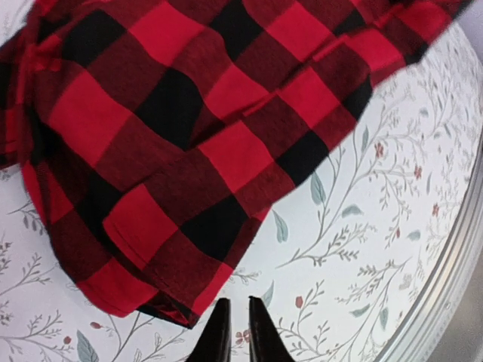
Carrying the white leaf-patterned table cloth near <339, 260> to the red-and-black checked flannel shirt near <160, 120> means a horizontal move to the left in the frame.
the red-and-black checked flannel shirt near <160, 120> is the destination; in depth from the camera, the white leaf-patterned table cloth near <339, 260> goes closer
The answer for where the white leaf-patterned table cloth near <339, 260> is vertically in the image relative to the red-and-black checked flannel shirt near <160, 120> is down.
